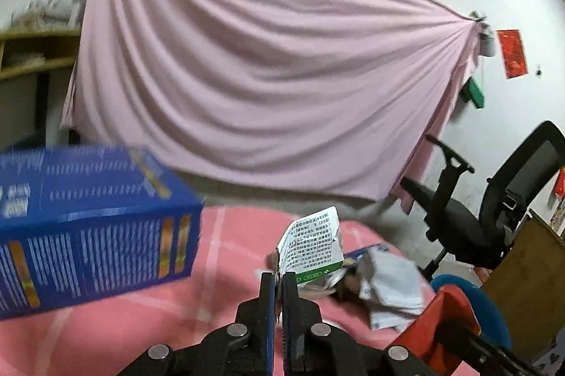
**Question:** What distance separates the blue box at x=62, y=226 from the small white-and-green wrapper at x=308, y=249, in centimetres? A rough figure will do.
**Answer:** Close to 16 centimetres.

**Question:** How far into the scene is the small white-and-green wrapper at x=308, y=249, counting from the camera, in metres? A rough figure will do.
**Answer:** Around 0.14 metres.

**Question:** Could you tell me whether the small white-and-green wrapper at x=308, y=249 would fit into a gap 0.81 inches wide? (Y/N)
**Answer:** N.

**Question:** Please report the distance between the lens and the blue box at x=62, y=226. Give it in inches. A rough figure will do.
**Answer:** I'd say 5 inches.

